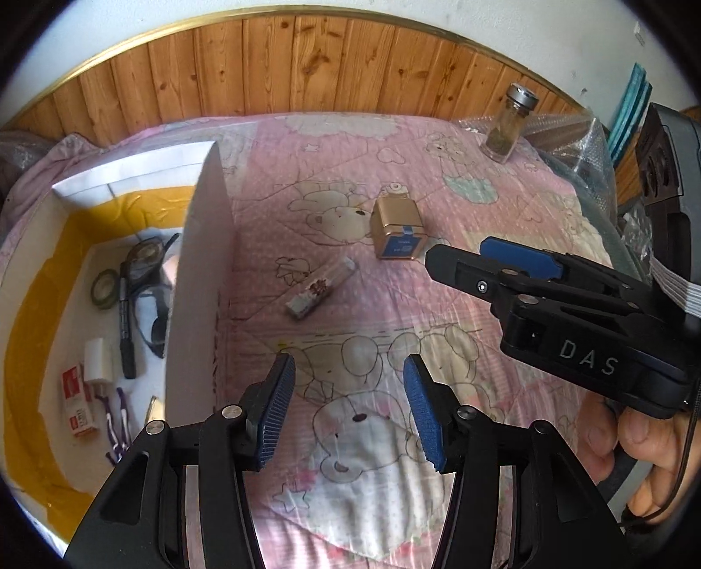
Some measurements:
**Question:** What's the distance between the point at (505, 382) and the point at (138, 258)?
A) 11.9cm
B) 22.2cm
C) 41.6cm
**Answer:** C

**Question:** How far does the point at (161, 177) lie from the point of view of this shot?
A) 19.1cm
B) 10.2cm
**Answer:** A

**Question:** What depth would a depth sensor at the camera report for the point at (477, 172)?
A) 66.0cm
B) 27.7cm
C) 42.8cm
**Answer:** C

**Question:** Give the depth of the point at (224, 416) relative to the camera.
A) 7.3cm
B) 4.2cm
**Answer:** A

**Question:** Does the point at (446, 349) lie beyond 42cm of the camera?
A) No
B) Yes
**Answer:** A

